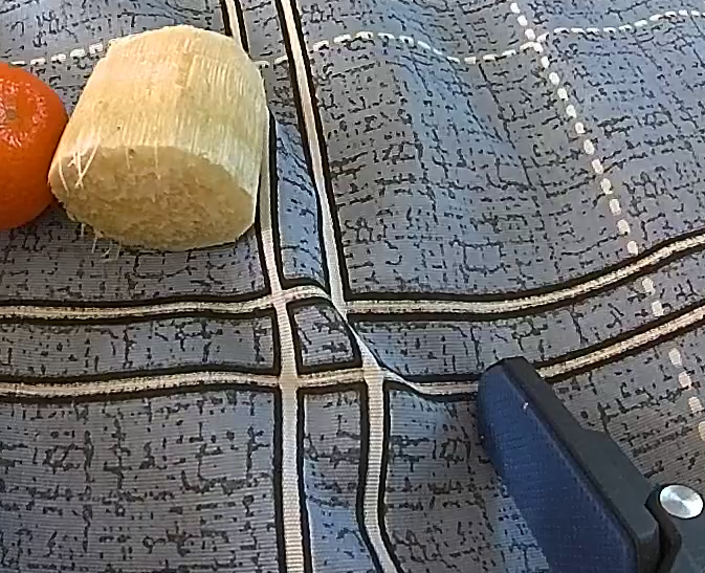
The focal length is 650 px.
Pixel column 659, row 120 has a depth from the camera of 145 millimeters.
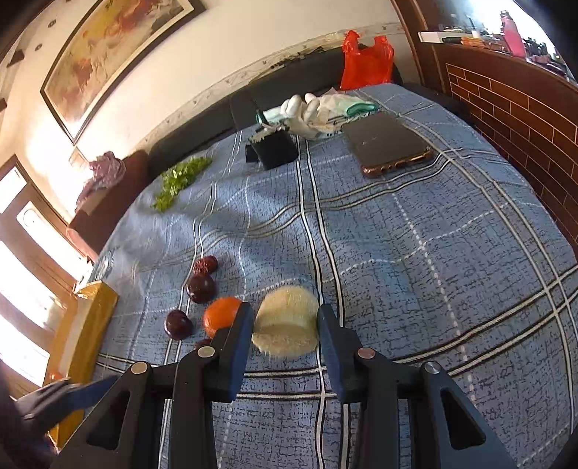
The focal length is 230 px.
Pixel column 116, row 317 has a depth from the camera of 255 millimeters.
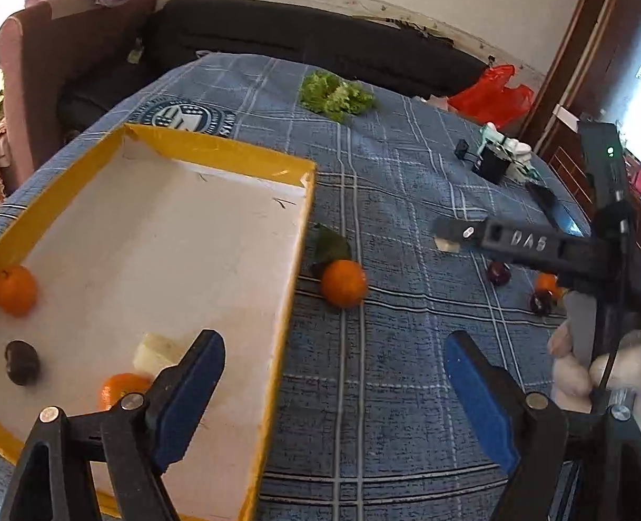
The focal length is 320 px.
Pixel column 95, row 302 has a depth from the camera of 194 millimeters.
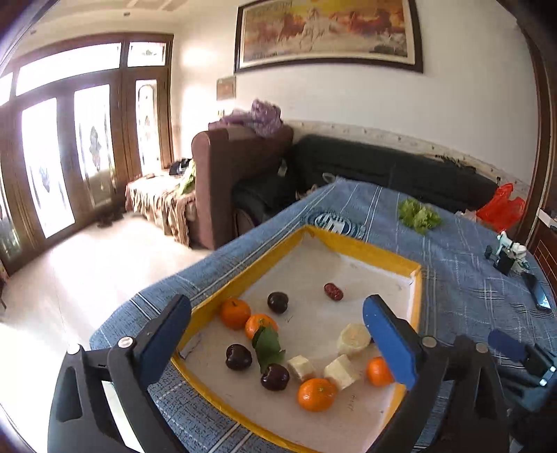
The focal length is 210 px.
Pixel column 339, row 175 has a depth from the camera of 1565 millimeters.
